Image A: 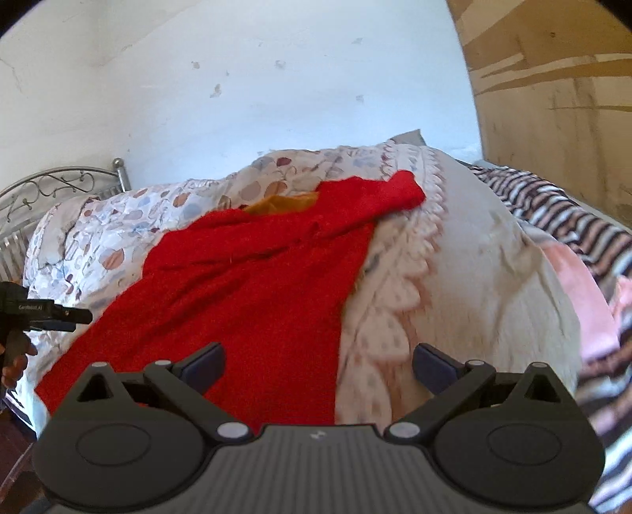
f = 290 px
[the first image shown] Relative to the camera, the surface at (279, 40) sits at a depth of one hundred eighteen centimetres.
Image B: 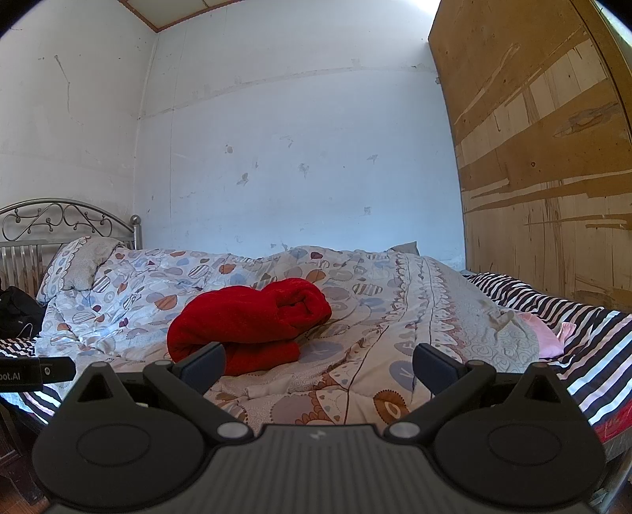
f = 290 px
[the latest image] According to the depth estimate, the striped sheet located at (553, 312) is forty-three centimetres from the camera.
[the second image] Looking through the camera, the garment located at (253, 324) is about thirty-six centimetres away.
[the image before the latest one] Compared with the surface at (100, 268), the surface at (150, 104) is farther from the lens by eighty-eight centimetres.
